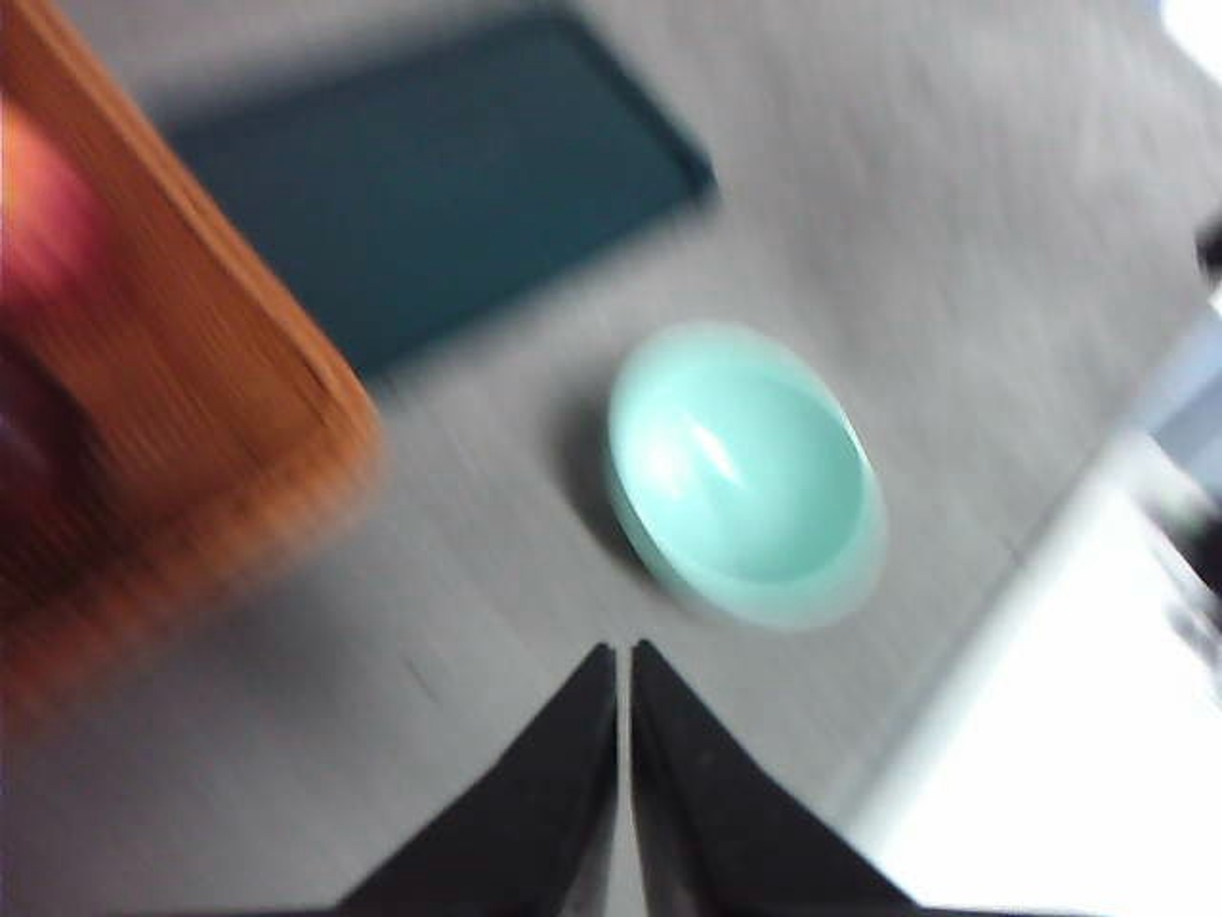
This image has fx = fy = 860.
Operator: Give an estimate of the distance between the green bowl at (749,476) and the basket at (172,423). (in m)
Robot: 0.256
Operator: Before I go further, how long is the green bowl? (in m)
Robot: 0.169
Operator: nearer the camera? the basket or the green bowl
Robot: basket
